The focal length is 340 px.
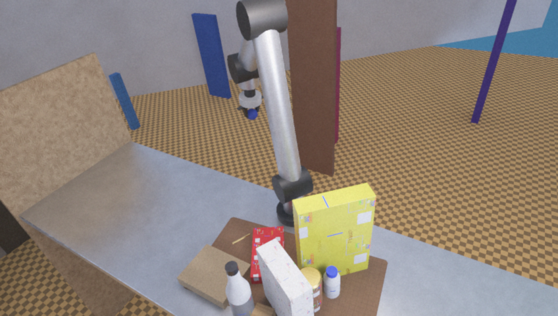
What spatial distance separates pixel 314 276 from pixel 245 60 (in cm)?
65.1

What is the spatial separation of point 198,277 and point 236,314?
0.192 meters

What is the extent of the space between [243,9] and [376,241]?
78.3 centimetres

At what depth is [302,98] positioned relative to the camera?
2366mm

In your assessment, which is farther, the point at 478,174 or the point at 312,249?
the point at 478,174

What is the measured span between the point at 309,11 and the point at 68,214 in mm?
1604

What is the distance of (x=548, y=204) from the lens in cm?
225.1

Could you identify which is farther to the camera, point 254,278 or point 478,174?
point 478,174

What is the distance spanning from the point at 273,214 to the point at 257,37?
0.614 metres

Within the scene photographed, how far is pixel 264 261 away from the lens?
2.652 ft

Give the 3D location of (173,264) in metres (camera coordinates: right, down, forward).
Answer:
(-0.335, 0.337, 1.079)

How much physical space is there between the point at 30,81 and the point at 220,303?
41.60 inches

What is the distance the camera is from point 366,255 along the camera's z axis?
966mm

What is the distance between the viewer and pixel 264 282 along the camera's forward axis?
898mm

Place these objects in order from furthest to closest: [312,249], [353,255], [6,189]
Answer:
1. [6,189]
2. [353,255]
3. [312,249]

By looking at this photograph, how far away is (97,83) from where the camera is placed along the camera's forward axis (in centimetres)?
146.7

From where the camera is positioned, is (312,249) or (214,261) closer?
(312,249)

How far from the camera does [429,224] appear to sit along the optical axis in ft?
7.225

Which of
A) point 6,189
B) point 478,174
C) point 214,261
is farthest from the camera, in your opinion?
point 478,174

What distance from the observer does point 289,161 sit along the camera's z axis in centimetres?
103.8

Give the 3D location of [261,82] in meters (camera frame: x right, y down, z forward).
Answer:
(-0.048, -0.209, 0.945)

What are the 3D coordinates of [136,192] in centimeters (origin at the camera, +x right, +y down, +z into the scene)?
(-57.4, 13.9, 137.0)

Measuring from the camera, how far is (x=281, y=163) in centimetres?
104.7
